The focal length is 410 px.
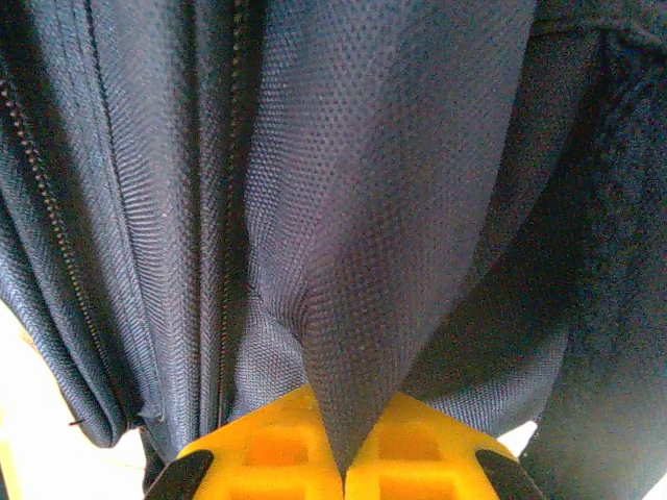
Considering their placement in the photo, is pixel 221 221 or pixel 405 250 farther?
pixel 221 221

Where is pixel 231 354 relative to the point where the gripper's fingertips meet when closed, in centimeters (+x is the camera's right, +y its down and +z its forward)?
(-2.8, -0.9, 1.2)

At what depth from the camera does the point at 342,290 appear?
0.062 meters

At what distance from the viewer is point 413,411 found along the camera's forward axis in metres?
0.074

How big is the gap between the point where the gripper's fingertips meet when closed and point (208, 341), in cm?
3.6

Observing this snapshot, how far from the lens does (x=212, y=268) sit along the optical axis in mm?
90

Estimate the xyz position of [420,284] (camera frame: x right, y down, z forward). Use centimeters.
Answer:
(1.4, 0.5, 6.4)

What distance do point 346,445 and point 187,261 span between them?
0.164 feet

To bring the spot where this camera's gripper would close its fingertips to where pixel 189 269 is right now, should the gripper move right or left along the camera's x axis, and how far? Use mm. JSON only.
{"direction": "left", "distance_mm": 33}

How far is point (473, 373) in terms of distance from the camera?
99 millimetres

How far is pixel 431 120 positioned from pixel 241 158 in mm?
39

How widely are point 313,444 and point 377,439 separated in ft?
0.035

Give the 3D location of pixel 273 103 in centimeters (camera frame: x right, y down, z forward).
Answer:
(-1.0, -2.5, 6.8)

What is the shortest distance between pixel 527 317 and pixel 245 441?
66 millimetres

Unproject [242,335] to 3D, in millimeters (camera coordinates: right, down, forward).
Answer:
(-22, 20, 101)

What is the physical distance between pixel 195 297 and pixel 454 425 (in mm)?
60

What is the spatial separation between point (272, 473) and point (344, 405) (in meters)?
0.014

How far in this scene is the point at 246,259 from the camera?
8.9 cm

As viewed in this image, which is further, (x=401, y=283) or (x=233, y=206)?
(x=233, y=206)

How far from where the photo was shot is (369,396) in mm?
66

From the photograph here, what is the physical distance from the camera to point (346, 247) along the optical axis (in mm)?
61

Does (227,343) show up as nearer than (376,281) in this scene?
No

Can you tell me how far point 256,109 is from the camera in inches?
2.85

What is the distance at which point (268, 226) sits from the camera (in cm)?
8.0
